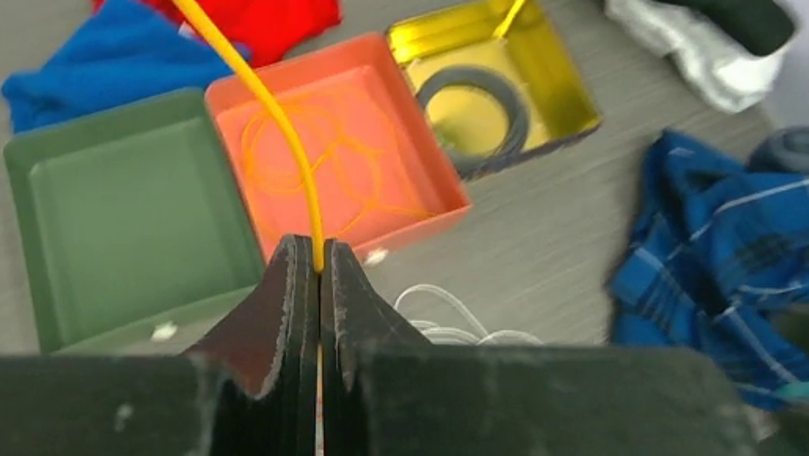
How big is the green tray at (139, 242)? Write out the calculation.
True size ≈ 19.2 cm
Edges: (24, 254), (238, 195)
Size in the image = √((238 − 24)² + (254 − 195)²) = 222 px
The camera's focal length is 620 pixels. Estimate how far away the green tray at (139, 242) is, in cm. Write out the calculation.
Distance from the camera = focal length × true size ÷ size in the image = 620 × 19.2 ÷ 222 = 53.6 cm
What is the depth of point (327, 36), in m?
0.66
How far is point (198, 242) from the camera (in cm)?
57.2
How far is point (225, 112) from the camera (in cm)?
61.6
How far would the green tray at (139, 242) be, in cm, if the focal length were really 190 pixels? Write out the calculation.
Distance from the camera = focal length × true size ÷ size in the image = 190 × 19.2 ÷ 222 = 16.4 cm
